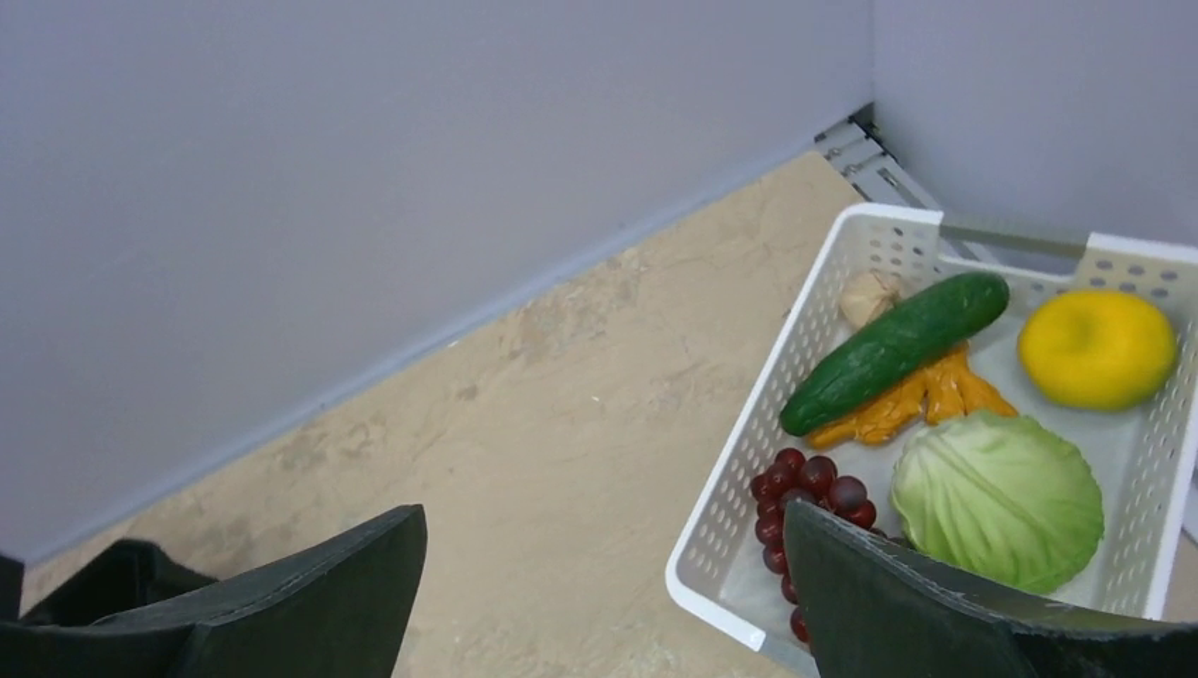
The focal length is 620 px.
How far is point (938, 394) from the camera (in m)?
0.40
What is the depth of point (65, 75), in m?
0.39
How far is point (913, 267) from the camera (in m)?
0.44
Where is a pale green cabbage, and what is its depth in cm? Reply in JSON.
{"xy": [996, 495], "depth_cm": 30.3}
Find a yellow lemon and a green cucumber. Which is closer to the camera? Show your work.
Yellow lemon: pixel (1095, 338), depth ≈ 34.3 cm
Green cucumber: pixel (954, 310), depth ≈ 39.1 cm
Comparison: 34.3 < 39.1
Closer: yellow lemon
